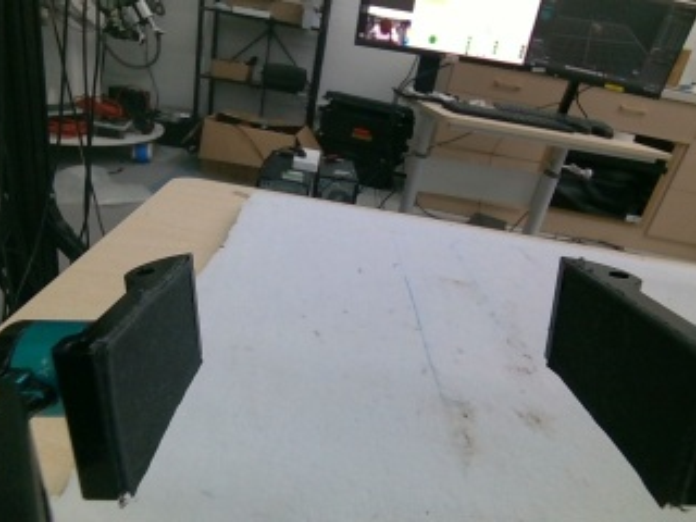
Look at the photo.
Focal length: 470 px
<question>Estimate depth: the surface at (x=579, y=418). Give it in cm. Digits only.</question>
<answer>23</answer>
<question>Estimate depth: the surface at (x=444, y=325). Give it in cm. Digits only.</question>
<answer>29</answer>
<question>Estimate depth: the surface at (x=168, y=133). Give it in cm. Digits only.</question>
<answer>297</answer>
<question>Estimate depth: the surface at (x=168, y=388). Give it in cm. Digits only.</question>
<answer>8</answer>
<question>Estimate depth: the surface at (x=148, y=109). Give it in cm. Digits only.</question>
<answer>288</answer>
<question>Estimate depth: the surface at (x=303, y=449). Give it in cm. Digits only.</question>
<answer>18</answer>
